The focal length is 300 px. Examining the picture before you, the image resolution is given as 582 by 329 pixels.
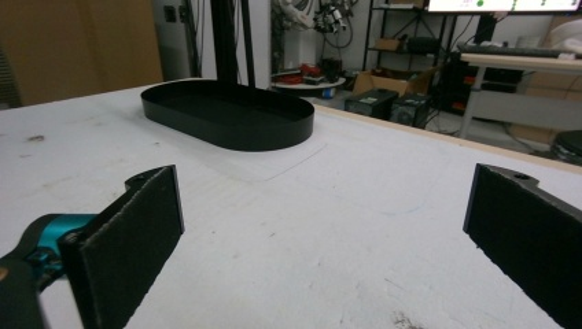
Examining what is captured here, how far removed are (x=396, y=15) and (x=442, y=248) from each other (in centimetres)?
325.4

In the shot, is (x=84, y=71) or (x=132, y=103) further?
(x=84, y=71)

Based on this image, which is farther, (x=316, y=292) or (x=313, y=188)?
(x=313, y=188)

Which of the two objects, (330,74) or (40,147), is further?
(330,74)

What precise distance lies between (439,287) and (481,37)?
1.677m

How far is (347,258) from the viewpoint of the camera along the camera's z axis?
0.200 m

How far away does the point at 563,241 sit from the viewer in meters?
0.063

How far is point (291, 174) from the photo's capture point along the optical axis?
0.301 m

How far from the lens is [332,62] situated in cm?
320.6

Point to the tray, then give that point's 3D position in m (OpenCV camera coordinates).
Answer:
[228, 115], at (-0.095, -0.076, 0.461)

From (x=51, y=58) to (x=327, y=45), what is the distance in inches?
104.64

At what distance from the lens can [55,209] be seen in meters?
0.244

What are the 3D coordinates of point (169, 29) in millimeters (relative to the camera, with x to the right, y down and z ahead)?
(-869, -979, 2132)

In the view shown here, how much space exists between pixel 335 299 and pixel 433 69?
105.80 inches

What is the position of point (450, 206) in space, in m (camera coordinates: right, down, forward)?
(0.138, 0.035, 0.255)

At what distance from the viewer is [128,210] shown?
67mm

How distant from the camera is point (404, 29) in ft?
9.569

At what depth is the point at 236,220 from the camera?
236mm
